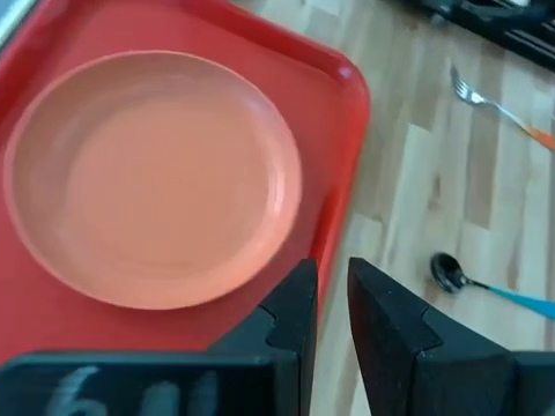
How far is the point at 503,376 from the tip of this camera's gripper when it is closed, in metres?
0.072

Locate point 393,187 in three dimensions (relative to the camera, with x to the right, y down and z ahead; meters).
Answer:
(0.140, -0.024, 0.443)

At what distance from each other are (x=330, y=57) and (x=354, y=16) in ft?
0.358

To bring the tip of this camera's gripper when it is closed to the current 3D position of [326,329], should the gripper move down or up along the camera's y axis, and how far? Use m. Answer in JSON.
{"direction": "down", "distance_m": 0.103}

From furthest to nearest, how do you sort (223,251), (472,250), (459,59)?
(459,59) → (472,250) → (223,251)

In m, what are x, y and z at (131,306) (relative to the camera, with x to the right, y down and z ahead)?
(-0.116, 0.079, 0.306)

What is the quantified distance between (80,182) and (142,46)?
0.170 m

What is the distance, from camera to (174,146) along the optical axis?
15.30 inches

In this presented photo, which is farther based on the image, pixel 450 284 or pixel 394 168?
pixel 394 168

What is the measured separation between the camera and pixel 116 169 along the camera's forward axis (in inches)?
14.48

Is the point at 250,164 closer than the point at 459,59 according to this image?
Yes

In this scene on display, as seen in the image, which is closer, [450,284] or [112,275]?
[112,275]

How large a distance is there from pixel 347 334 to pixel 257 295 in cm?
10.2

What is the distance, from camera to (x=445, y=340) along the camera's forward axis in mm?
59

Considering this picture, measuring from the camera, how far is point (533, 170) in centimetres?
50.3

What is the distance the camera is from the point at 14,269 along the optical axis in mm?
329

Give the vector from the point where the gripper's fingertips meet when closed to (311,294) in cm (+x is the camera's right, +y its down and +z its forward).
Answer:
(-1.0, -0.2, -2.8)

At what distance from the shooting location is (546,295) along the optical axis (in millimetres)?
445

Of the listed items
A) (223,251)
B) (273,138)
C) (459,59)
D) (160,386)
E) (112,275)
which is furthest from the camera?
(459,59)

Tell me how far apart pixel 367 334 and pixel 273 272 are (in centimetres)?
29.7

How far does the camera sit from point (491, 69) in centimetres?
54.6

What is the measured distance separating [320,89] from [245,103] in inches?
4.34

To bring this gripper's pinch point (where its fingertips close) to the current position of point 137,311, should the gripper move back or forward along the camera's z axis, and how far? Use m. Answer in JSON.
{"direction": "forward", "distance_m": 0.231}

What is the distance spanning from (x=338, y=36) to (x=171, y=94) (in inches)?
9.45

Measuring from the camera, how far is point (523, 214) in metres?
0.475

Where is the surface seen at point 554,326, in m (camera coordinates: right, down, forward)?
(0.341, 0.146, 0.433)

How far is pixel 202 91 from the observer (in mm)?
404
